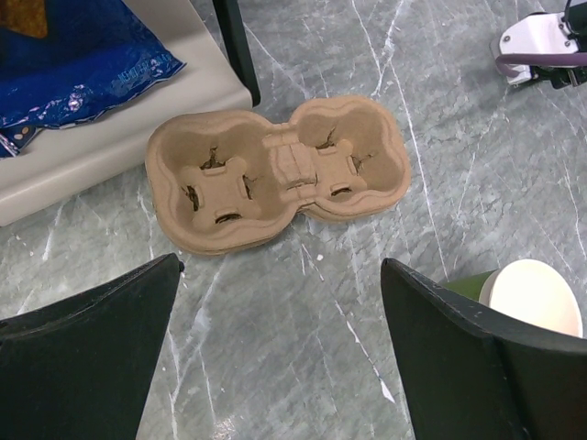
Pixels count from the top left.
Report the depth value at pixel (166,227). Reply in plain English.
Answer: I'd say 0.247 m.
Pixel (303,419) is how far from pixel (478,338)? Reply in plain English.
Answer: approx 0.279 m
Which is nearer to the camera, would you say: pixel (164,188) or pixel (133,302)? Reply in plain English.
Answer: Pixel (133,302) is closer to the camera.
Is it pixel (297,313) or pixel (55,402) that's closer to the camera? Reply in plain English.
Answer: Pixel (55,402) is closer.
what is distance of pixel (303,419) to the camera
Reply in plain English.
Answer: Estimated at 0.307 m.
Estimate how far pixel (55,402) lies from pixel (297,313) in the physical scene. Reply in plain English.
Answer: Just about 0.263 m.
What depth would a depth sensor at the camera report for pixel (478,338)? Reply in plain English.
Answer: 0.071 m.
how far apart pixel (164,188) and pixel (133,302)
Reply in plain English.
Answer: ~0.154 m
